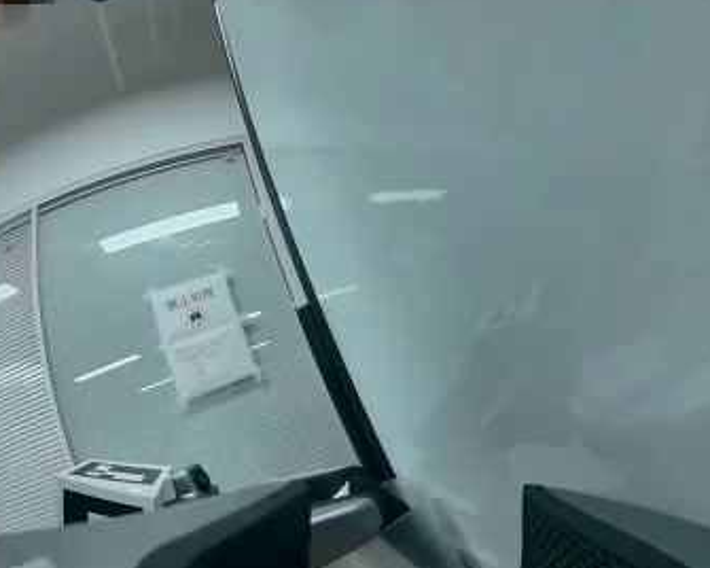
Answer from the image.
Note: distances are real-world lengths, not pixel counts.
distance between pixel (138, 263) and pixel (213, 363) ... 0.552 m
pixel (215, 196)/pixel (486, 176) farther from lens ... pixel (215, 196)
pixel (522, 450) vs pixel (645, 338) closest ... pixel (645, 338)
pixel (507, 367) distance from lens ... 0.107 m
